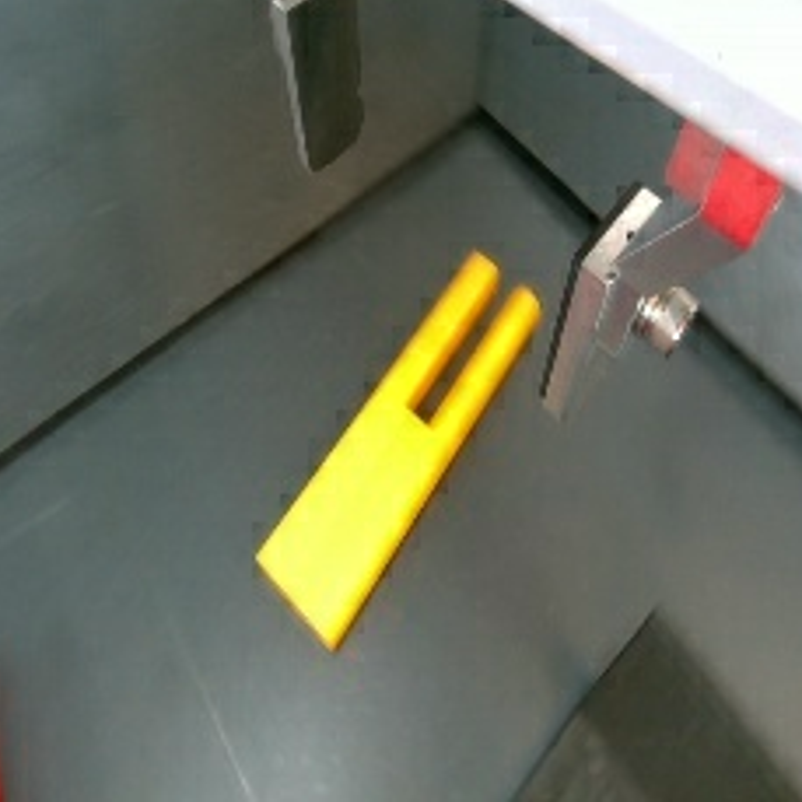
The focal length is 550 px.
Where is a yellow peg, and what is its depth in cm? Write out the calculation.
Location: (330, 548)
Opposite edges: (354, 419), (443, 474)
Apparent size = √((443 - 354)² + (474 - 419)²) = 105 px
Physical size ≈ 4.1 cm
Distance from the camera = focal length × physical size / apparent size = 550 × 4.1 / 105 = 21.5 cm
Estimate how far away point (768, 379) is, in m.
0.260
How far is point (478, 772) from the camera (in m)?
0.190
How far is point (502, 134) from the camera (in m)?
0.335
